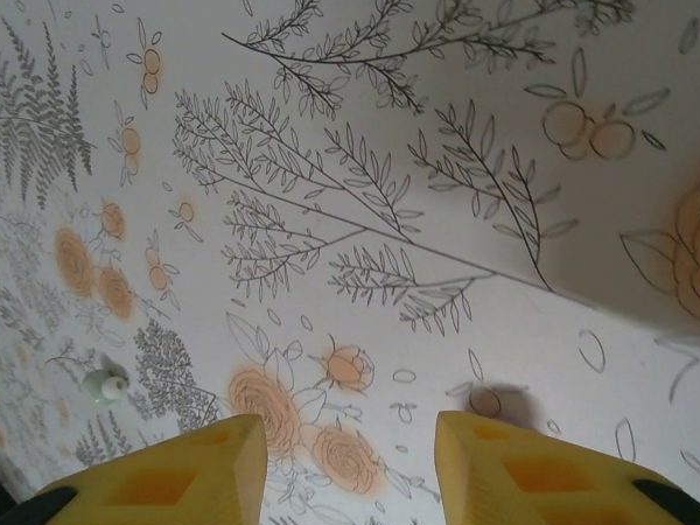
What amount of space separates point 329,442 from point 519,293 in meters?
0.096

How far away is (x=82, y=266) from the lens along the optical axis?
0.810ft

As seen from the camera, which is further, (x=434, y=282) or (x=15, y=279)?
(x=15, y=279)

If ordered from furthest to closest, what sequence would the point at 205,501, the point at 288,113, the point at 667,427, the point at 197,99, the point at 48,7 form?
the point at 48,7, the point at 197,99, the point at 288,113, the point at 667,427, the point at 205,501

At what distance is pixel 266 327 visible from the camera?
0.573 ft

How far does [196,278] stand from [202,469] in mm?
133

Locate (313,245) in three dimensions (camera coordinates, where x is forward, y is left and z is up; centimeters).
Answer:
(15.2, 1.2, 0.6)

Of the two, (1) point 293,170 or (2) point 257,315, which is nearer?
(1) point 293,170

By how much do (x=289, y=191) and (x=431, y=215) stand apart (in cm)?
5.1

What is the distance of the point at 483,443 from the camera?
0.246ft

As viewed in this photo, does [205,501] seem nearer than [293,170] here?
Yes

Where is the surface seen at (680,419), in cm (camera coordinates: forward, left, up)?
(10.4, -7.6, -3.6)

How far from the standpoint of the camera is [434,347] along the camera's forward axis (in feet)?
0.445

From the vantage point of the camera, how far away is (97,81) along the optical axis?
7.76 inches

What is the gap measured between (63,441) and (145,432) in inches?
5.11

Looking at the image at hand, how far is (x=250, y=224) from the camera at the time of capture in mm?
166

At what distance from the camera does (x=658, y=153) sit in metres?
0.094

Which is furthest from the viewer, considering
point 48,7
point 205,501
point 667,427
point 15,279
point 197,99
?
point 15,279

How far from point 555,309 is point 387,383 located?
2.34 inches

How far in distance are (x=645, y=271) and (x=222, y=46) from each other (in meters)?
0.142

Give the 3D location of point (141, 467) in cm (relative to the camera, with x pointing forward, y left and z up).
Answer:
(7.0, 3.2, -3.2)

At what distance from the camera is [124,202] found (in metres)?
0.208

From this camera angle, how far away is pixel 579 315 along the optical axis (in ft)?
0.363
